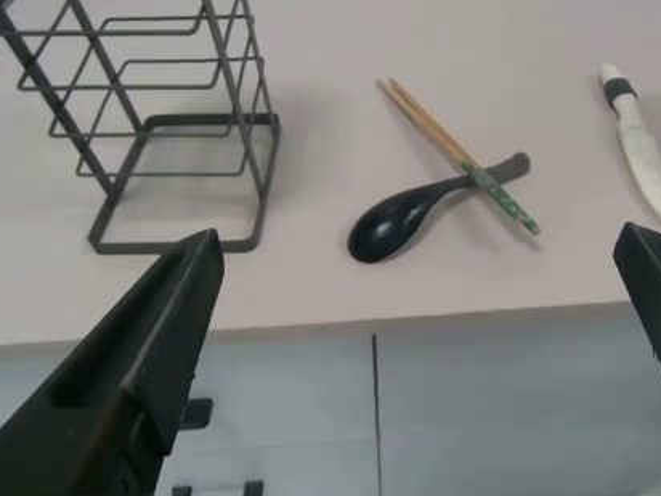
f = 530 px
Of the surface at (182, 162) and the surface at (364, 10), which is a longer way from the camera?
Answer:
The surface at (364, 10).
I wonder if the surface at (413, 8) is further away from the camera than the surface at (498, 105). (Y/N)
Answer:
Y.
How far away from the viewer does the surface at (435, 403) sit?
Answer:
45.8 cm.
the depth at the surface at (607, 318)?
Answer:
32.6 cm.
